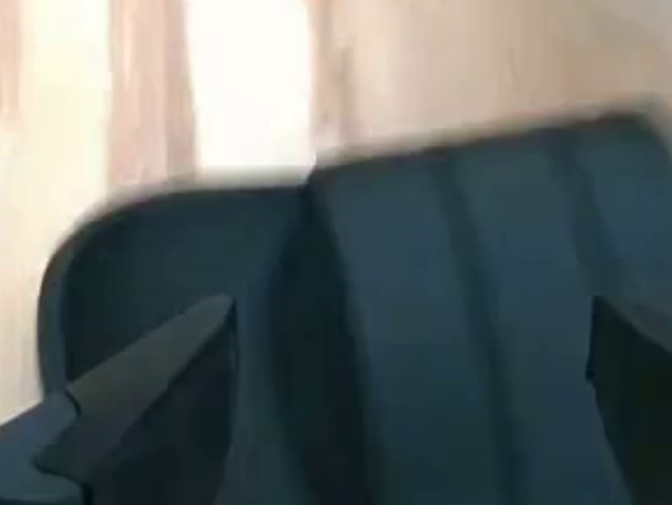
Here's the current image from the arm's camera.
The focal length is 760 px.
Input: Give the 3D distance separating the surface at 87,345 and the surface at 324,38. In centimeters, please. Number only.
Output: 11.9
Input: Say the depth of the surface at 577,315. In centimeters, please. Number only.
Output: 16.9
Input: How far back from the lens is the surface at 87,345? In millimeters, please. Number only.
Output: 167
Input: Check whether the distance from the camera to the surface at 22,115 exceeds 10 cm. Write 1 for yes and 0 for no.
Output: 1
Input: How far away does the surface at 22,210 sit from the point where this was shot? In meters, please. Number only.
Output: 0.191
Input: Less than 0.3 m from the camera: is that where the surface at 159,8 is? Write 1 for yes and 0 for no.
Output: 1
